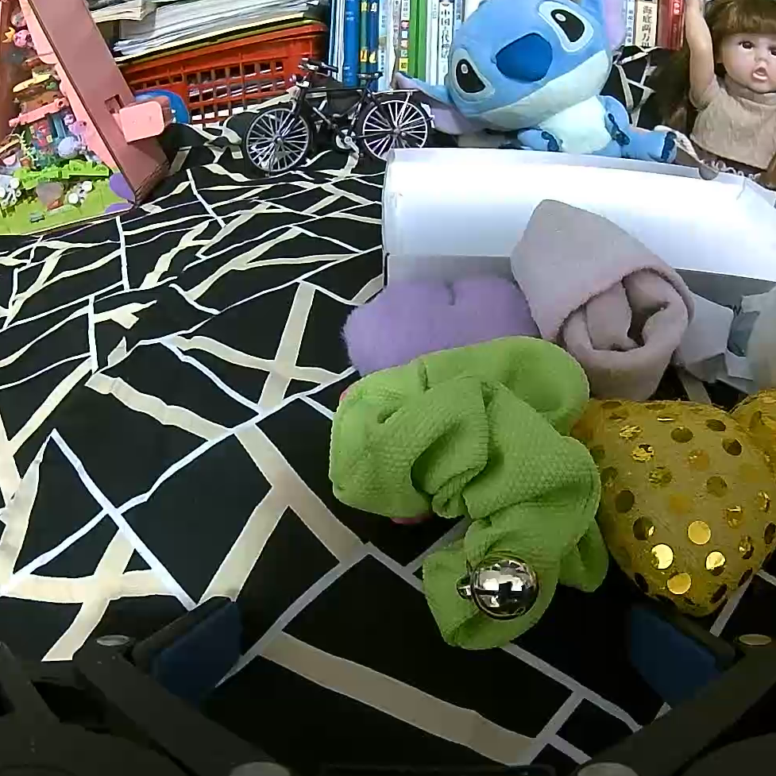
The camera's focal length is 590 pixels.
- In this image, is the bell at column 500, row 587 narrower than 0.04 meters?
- yes
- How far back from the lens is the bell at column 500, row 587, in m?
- approximately 0.123 meters
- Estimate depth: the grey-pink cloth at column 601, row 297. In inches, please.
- approximately 7.3 inches
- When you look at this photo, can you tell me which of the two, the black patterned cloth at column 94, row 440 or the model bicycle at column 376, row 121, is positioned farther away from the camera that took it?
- the model bicycle
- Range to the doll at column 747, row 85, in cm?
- approximately 40.2 centimeters
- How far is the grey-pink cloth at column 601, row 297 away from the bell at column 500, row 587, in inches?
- approximately 4.3 inches
